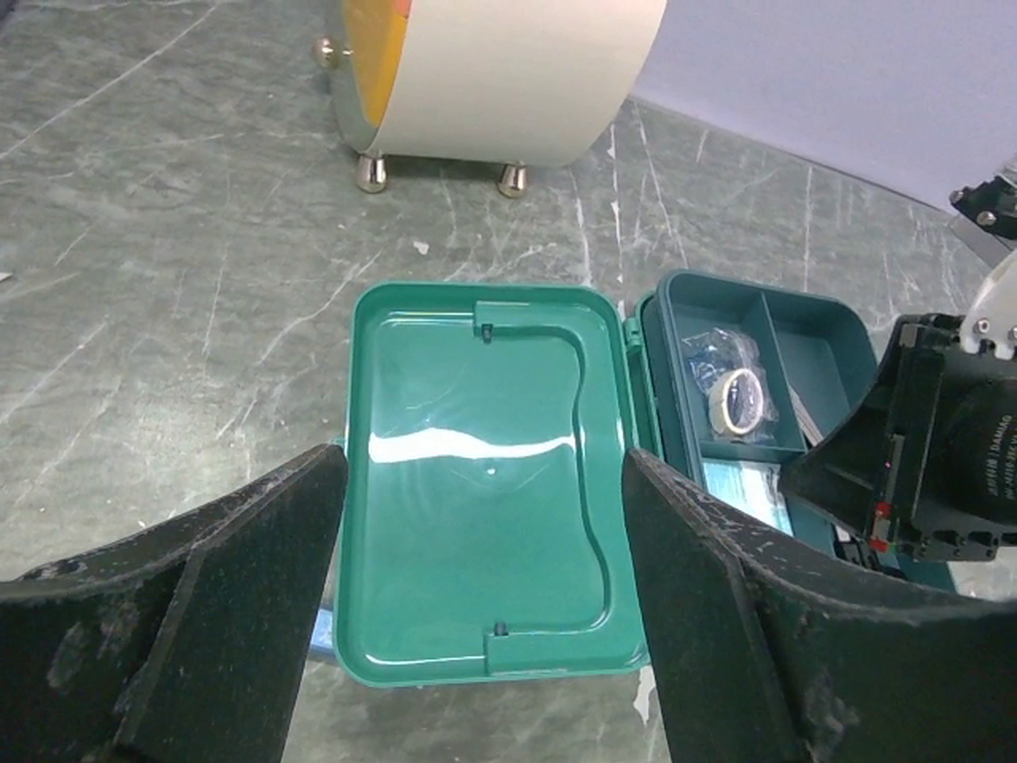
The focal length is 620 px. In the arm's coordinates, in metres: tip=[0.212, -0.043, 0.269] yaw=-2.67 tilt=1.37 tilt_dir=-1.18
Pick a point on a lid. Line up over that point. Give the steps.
Lid: at (479, 399)
Where the gripper would land: (374, 589)
Error right in the picture ~ 0.048 m
Error up in the picture ~ 0.108 m
Picture right, in the arm's axes = (cos(yaw), sin(yaw)) = (cos(-2.67), sin(-2.67)) = (-0.891, -0.454)
Picture up, in the arm's axes = (-sin(yaw), cos(yaw)) = (0.454, -0.891)
Move = error right * picture right + error up * picture up = 0.048 * (-0.891, -0.454) + 0.108 * (0.454, -0.891) = (0.006, -0.118) m
Target = tip + move = (0.212, -0.043) + (0.006, -0.118) = (0.218, -0.161) m
Length of the move = sqrt(0.006**2 + (-0.118)**2) = 0.118 m
Lined up before the move (within 0.02 m)? 0.118 >= 0.02, so no
